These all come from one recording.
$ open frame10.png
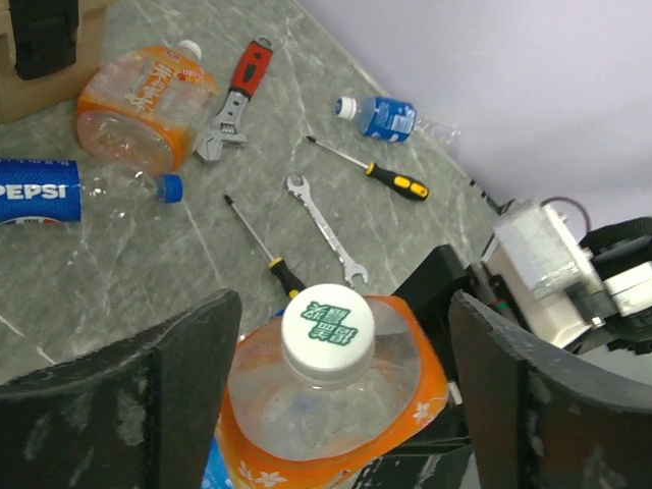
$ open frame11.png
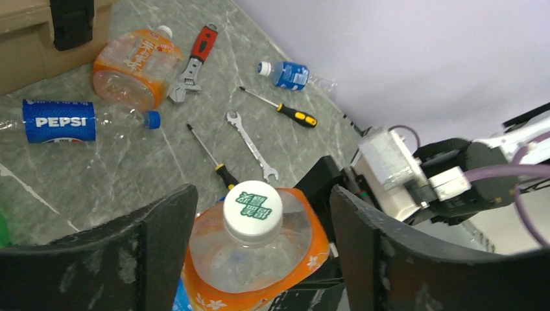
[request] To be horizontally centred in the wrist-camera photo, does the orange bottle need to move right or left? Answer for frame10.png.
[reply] right
